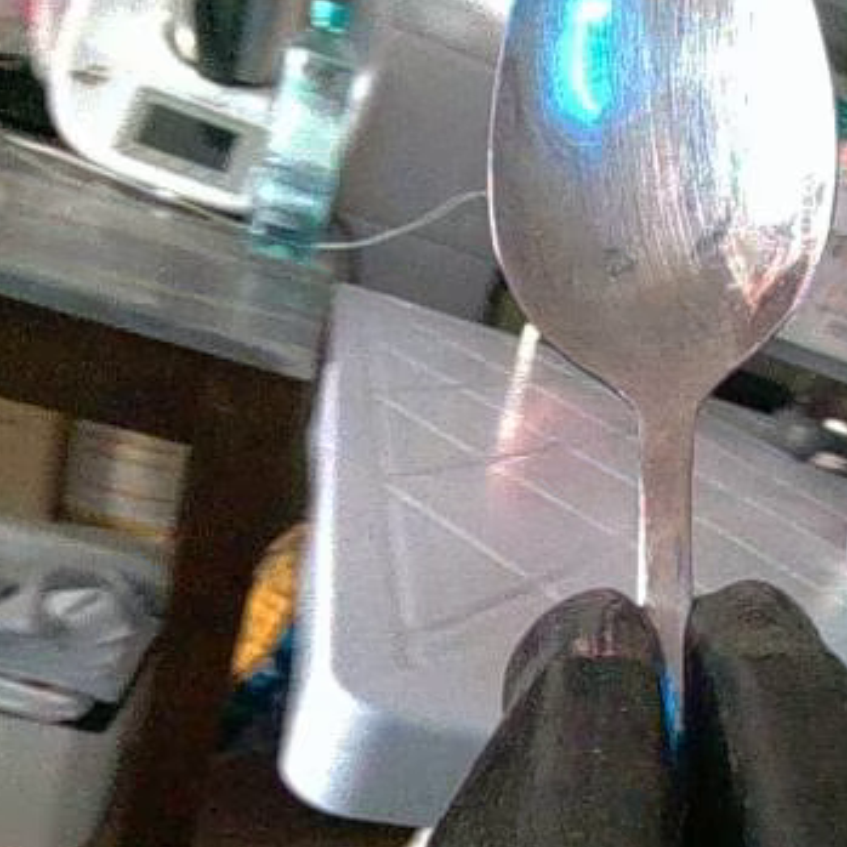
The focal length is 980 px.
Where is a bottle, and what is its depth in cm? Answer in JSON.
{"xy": [297, 175], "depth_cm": 89.4}
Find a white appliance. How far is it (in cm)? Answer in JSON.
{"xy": [134, 107], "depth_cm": 94.8}
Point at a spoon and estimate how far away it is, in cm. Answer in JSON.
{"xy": [663, 139], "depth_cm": 11.4}
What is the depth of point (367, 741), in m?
0.307
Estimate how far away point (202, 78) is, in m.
0.977
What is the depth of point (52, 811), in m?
1.048
